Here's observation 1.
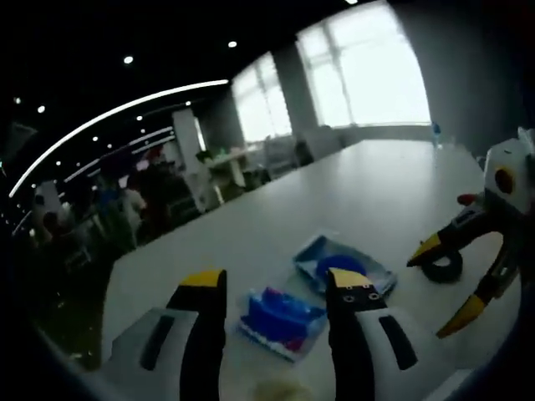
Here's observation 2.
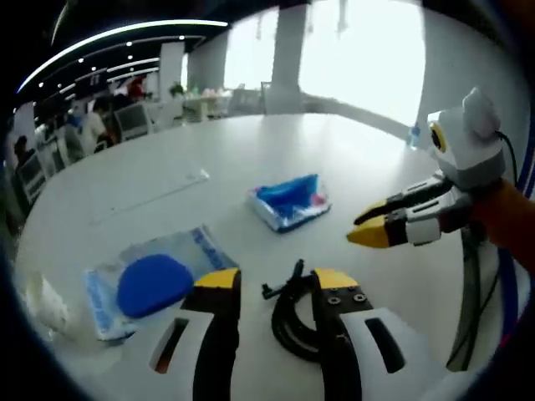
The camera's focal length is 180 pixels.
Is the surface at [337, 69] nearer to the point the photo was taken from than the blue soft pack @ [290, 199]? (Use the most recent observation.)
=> Nope.
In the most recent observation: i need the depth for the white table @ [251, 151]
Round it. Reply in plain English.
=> The camera is 0.5 m from the white table @ [251, 151].
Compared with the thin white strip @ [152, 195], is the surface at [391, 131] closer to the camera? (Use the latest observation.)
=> Nope.
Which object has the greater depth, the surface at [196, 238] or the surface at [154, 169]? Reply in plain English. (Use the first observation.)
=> The surface at [154, 169] lies farther out.
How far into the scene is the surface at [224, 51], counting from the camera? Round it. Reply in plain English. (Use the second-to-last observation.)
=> The depth is 2.5 m.
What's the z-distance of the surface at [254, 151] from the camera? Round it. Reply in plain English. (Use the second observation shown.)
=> Maybe 0.5 m.
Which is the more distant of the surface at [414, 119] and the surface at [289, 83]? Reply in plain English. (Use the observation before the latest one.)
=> The surface at [289, 83] is deeper.
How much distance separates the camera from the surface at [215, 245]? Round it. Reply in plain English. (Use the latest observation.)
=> 0.2 m or so.
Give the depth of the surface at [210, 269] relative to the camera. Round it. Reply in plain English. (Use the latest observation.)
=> It's about 0.2 m away.
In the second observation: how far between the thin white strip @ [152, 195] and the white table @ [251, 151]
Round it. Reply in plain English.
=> They're about 0.3 m apart.
